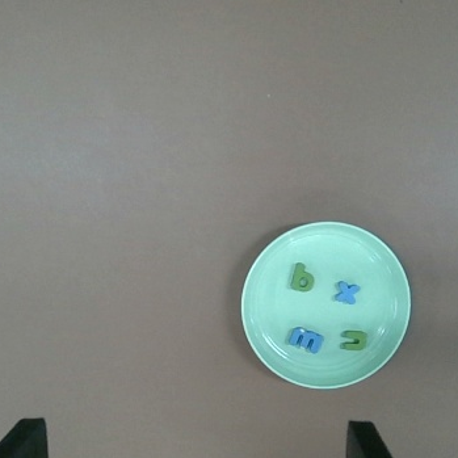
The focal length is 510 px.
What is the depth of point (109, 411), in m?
0.64
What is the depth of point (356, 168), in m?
0.61
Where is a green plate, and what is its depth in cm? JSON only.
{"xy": [324, 333], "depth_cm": 62.3}
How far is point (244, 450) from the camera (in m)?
0.65
